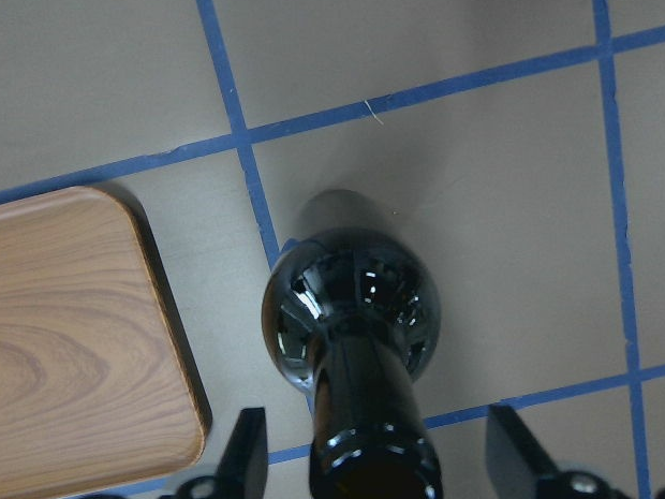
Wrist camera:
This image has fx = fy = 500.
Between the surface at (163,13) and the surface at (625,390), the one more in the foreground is the surface at (163,13).
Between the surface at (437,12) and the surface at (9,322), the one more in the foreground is the surface at (437,12).
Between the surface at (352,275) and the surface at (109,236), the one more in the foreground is the surface at (352,275).
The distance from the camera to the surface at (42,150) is 12.9 in.
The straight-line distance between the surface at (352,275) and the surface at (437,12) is 8.3 in.
